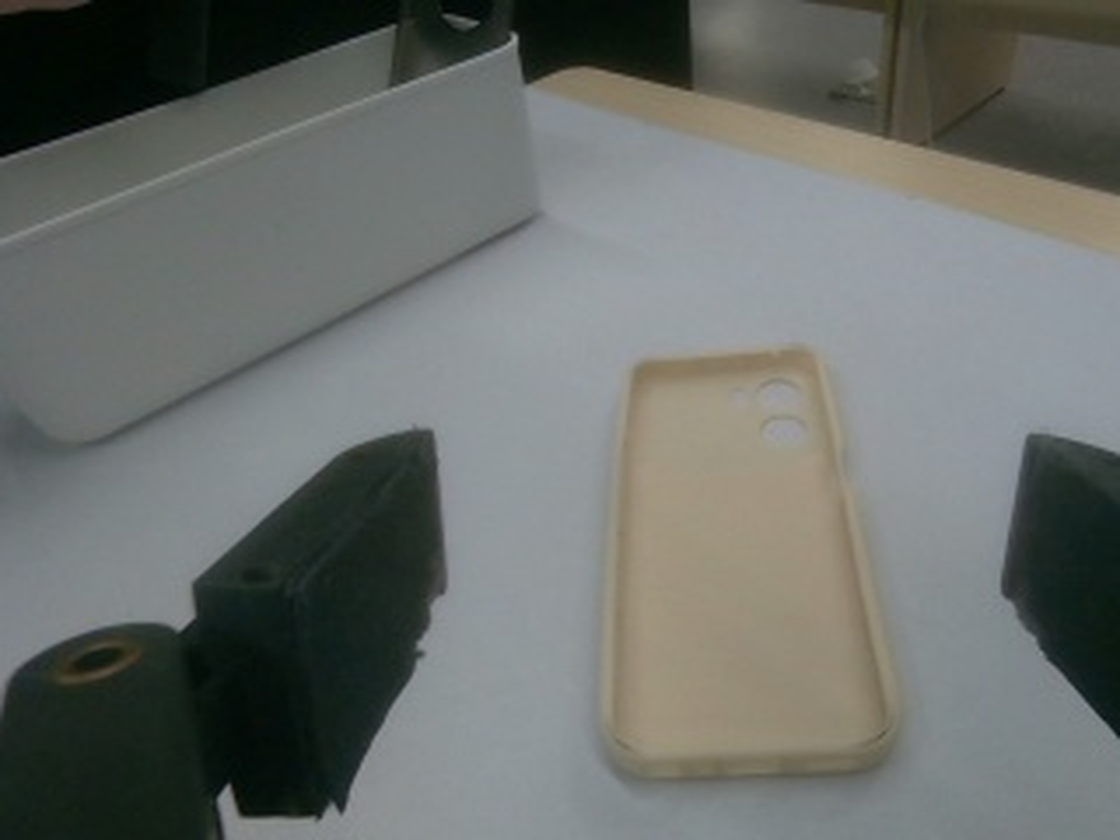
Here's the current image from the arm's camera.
<question>Grasp planning: width of the beige case seen at (x=750, y=561)? A rough figure will do.</question>
<answer>roughly 0.08 metres</answer>
<question>Ranking the white bin seen at (x=232, y=225) and the beige case seen at (x=750, y=561) by distance from the camera, which comes out farther?</question>
<answer>The white bin.</answer>
